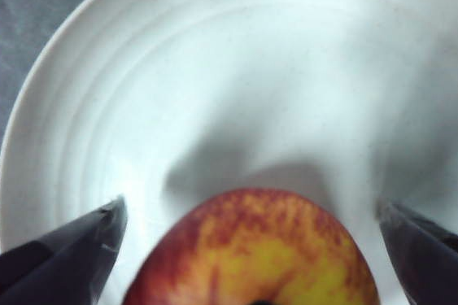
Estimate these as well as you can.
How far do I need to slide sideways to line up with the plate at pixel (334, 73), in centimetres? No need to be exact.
right: 3 centimetres
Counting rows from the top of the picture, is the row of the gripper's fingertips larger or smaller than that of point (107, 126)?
larger
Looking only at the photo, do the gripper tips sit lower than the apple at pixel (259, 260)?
no
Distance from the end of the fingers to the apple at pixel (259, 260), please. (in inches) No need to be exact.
approx. 2 inches
